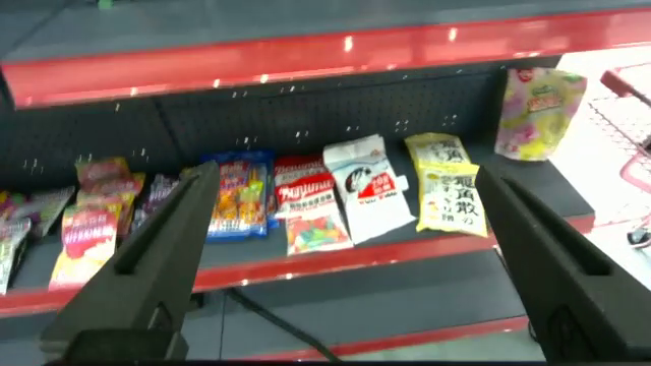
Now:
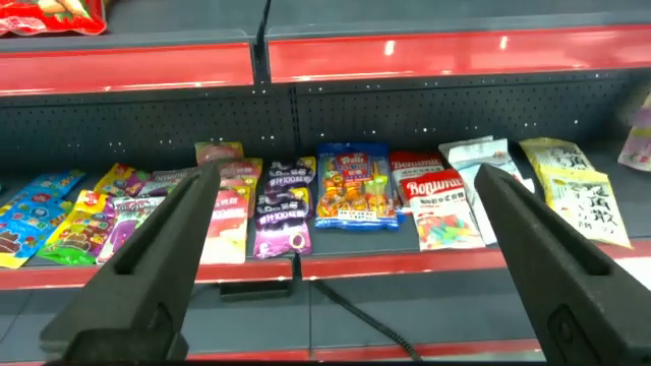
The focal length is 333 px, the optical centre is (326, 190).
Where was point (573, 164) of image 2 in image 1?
[450, 157]
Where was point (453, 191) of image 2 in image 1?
[322, 193]
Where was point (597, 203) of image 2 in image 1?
[464, 195]
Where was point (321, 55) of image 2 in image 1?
[64, 76]
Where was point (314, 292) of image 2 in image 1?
[229, 301]
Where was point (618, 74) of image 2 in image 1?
[479, 69]
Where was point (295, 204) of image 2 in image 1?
hidden
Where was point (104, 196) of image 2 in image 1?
out of view
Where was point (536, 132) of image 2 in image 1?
[420, 128]
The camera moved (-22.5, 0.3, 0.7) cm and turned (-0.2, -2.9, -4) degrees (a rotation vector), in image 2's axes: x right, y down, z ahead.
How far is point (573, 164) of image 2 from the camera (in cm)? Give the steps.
Same point in image 1: (450, 157)
Lens distortion: small
With the camera's turn undone = (450, 157) rotated by (0.2, 2.9, 4) degrees = (472, 165)
Shift in x = 472 - 573 = -101 px
Pixels from centre = 472 - 326 = 146 px
Depth = (focal length * move right - pixels from centre * move ahead) / shift = (333 * (-22.5) - 146 * 0.7) / (-101) = (-7492.5 - 102.2) / (-101) = -7594.7 / (-101) = 75.2 cm
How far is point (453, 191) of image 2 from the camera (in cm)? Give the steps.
Same point in image 1: (322, 193)
Lens distortion: small
With the camera's turn undone = (322, 193) rotated by (0.2, 2.9, 4) degrees = (339, 192)
Shift in x = 339 - 453 = -114 px
Pixels from centre = 339 - 326 = 13 px
Depth = (focal length * move right - pixels from centre * move ahead) / shift = (333 * (-22.5) - 13 * 0.7) / (-114) = (-7492.5 - 9.1) / (-114) = -7501.6 / (-114) = 65.8 cm
